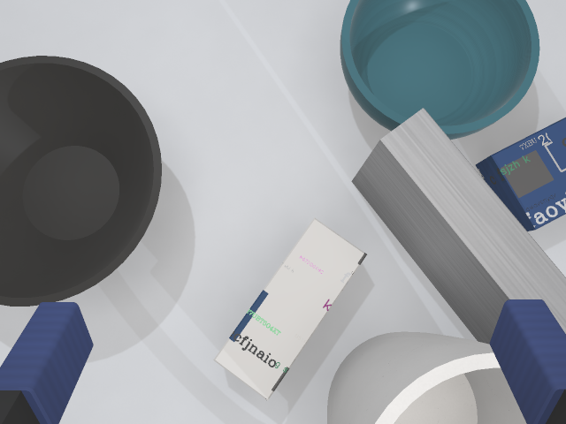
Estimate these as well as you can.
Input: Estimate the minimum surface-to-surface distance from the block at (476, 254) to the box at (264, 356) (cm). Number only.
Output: 2.5
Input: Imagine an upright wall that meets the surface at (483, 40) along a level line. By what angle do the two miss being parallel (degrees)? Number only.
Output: 39
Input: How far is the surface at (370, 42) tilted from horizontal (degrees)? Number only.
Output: 41
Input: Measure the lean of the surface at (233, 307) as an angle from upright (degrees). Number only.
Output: 90
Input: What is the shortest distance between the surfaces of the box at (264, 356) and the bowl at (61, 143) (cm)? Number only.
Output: 6.6
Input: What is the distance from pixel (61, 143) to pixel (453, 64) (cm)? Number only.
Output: 24.5
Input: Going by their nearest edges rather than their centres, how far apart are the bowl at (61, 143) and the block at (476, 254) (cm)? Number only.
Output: 10.3
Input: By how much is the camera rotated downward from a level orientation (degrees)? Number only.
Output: 81
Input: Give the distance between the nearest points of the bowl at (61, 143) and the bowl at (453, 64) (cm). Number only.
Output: 10.7
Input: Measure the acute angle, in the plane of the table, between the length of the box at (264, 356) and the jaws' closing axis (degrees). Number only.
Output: 54
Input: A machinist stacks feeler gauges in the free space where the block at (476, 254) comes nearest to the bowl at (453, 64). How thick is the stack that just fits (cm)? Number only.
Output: 0.6
